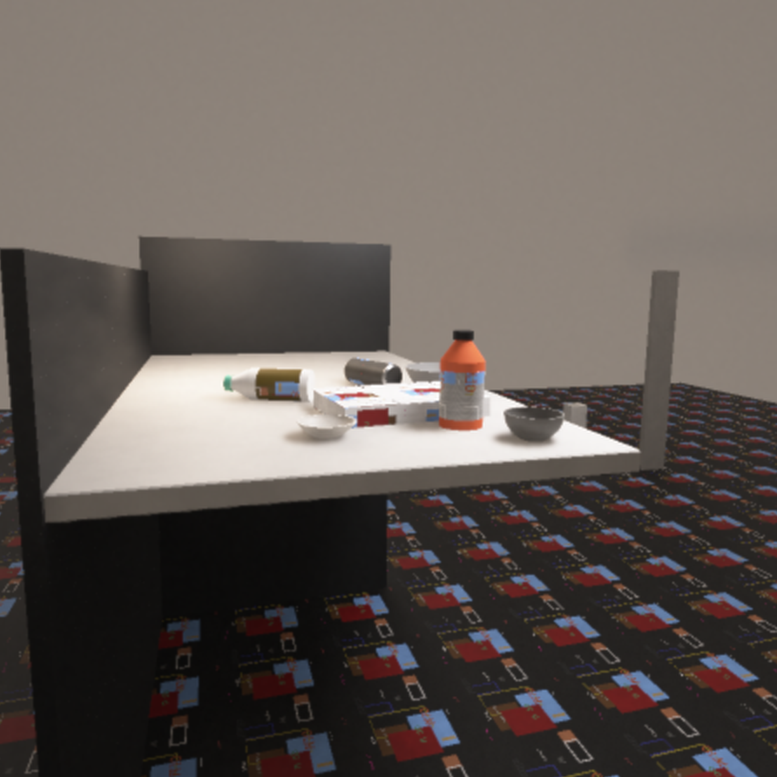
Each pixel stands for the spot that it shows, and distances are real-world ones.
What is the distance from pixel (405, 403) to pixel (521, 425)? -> about 19.0 centimeters
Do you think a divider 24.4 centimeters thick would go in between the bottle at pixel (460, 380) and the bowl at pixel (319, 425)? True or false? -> false
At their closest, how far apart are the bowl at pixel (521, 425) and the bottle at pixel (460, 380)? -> about 4.3 centimeters
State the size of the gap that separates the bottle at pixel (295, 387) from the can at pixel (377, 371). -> about 14.3 centimeters
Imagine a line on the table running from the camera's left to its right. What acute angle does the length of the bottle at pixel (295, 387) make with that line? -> about 6 deg
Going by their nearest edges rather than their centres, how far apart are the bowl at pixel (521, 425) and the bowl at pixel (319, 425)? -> about 20.5 centimeters
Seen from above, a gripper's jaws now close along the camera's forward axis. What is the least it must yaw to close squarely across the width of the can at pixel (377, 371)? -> about 49 deg
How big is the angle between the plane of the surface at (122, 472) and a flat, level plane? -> about 0 deg
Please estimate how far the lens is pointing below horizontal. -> about 10 deg
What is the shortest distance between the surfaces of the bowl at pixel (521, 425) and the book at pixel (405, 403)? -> about 10.3 centimeters
